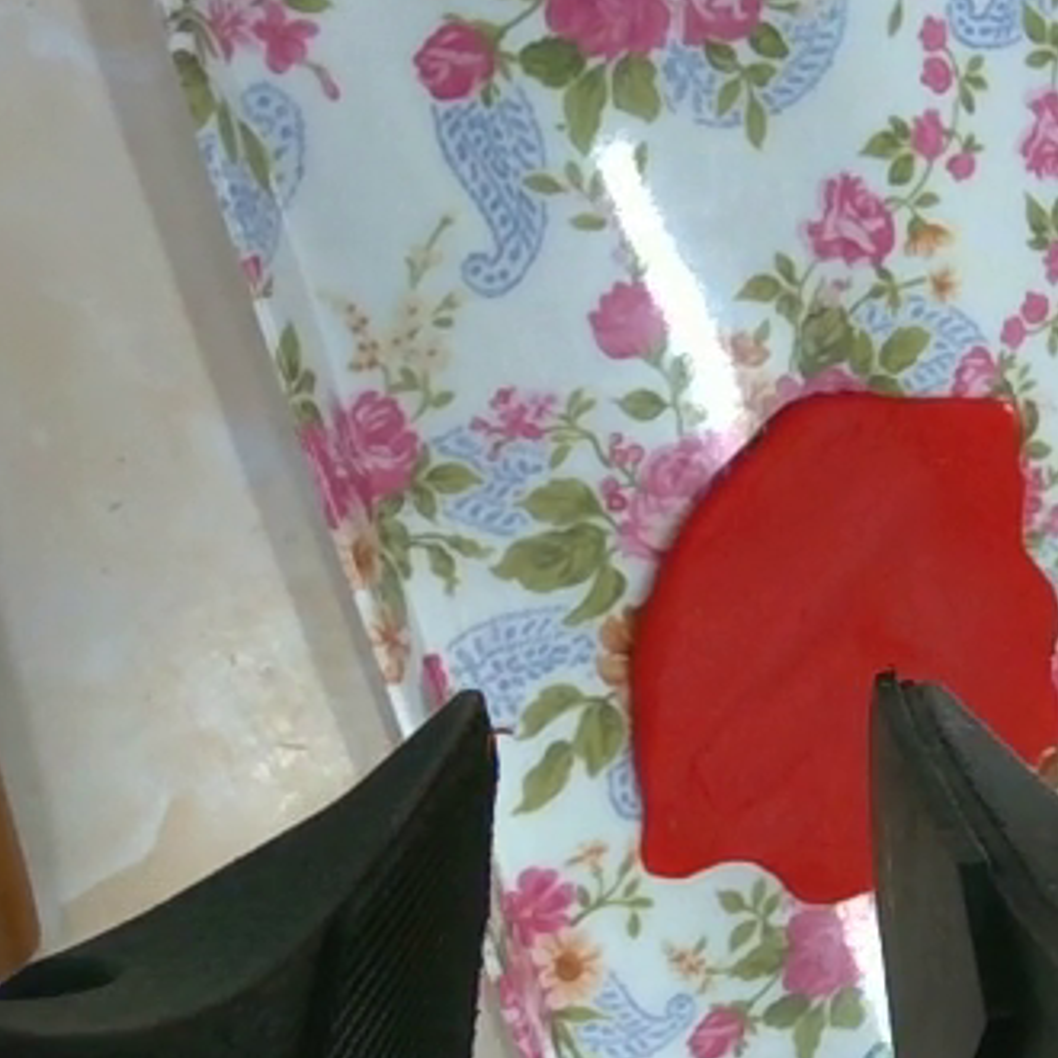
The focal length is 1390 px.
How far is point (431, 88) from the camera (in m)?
0.232
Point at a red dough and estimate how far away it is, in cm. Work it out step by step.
Location: (844, 569)
Edges: (846, 395), (846, 896)
Span in the image = 896 - 395 = 501 px
Real span ~ 11.1 cm
Distance from the camera = focal length * real span / span in the image = 1390 * 11.1 / 501 = 30.8 cm
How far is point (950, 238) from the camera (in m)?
0.282
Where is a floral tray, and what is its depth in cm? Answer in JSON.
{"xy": [713, 75], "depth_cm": 25.3}
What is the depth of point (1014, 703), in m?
0.316
